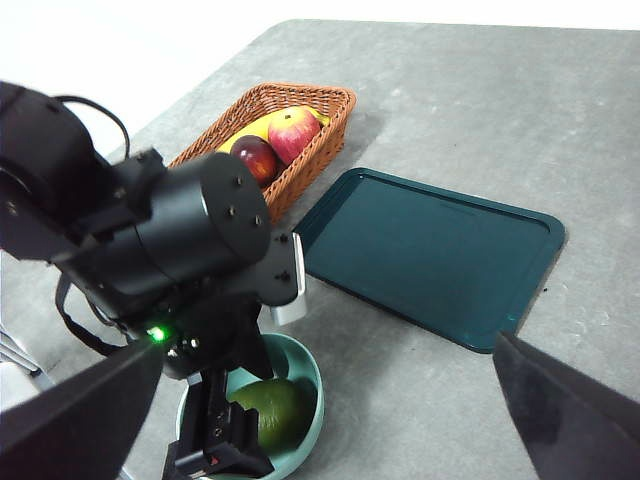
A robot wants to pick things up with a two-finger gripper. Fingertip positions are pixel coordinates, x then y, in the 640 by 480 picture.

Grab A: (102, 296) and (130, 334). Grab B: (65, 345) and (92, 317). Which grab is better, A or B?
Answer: B

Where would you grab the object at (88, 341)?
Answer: [[70, 348], [96, 318]]

